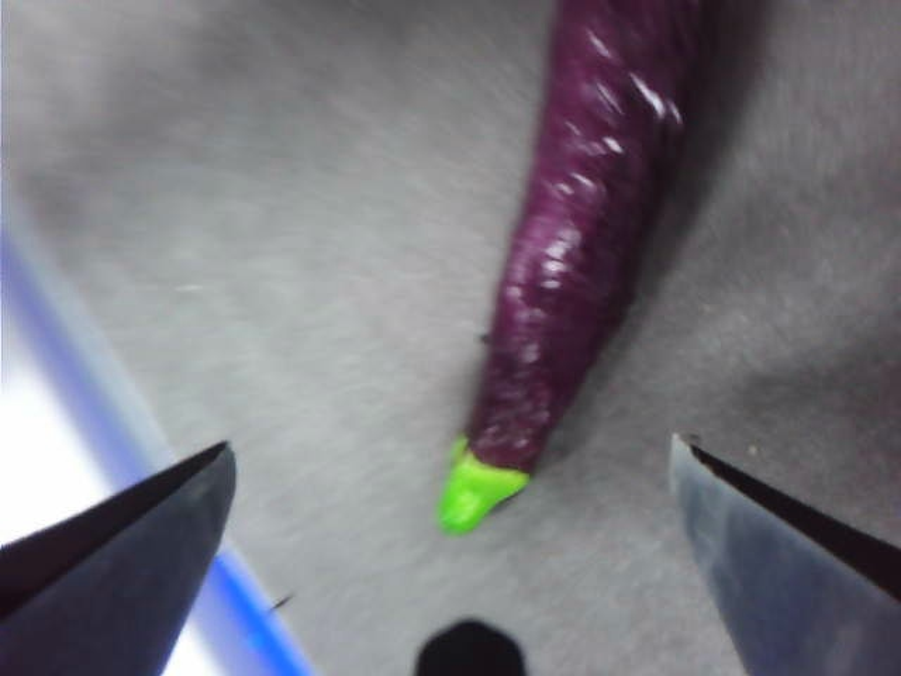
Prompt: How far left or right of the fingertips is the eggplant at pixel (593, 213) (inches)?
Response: Just about 1.2 in right.

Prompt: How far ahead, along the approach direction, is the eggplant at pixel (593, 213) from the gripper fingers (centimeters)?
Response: Approximately 3.6 cm.

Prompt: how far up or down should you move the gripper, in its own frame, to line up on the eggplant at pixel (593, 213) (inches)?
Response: It's 1.8 in up in the gripper's frame.

